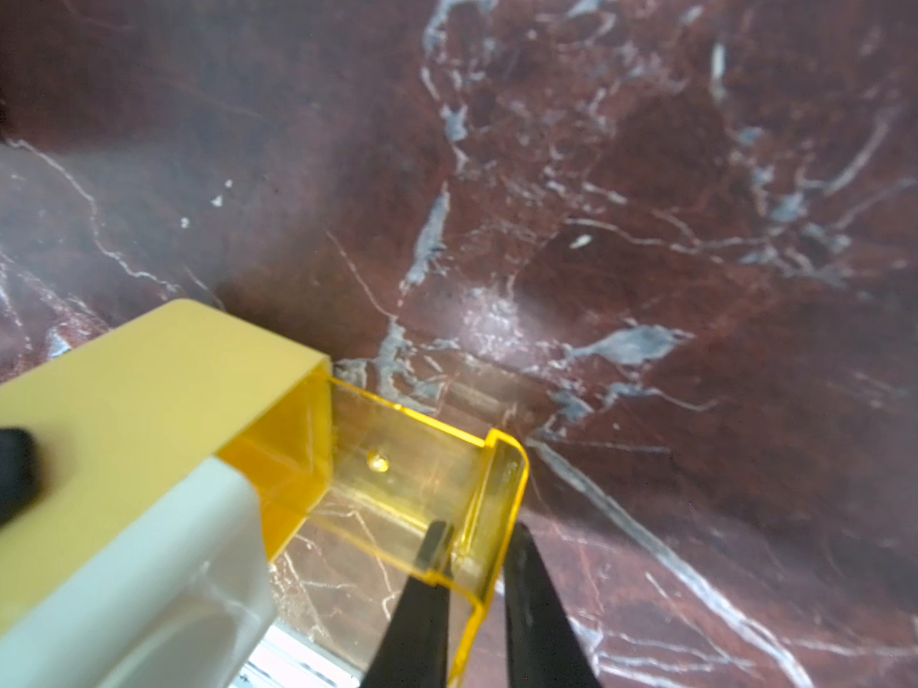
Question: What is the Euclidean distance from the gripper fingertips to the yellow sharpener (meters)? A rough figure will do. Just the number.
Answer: 0.05

